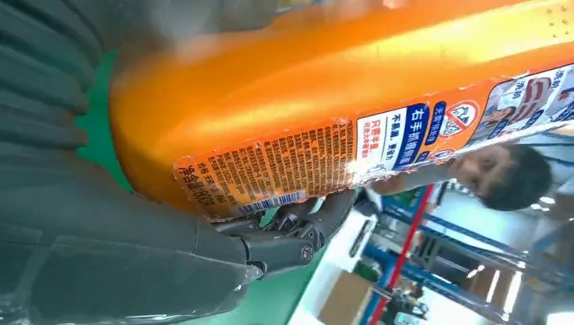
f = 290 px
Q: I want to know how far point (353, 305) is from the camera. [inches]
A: 44.3in, roughly.
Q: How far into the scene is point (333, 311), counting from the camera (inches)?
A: Somewhere near 44.9in.
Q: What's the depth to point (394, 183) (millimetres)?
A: Point (394, 183) sits about 1058mm away.
